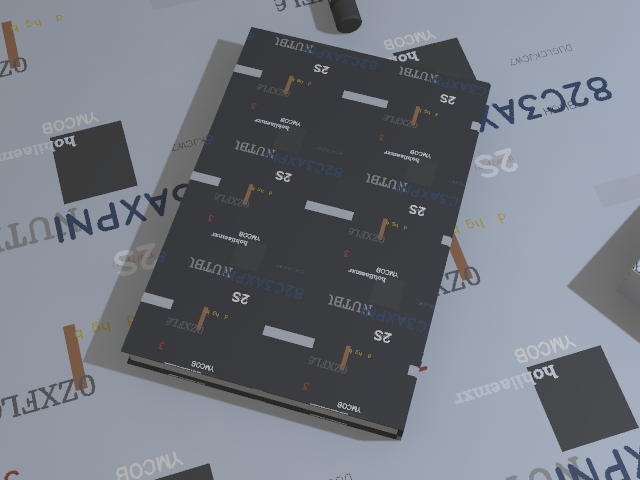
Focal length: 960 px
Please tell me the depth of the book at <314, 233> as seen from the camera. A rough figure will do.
About 18 in.
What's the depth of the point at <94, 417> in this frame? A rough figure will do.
Somewhere near 17 in.
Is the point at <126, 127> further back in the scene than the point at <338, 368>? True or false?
True
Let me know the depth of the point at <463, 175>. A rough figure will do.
The point at <463, 175> sits about 19 in away.
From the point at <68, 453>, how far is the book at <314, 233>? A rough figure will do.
~6 in
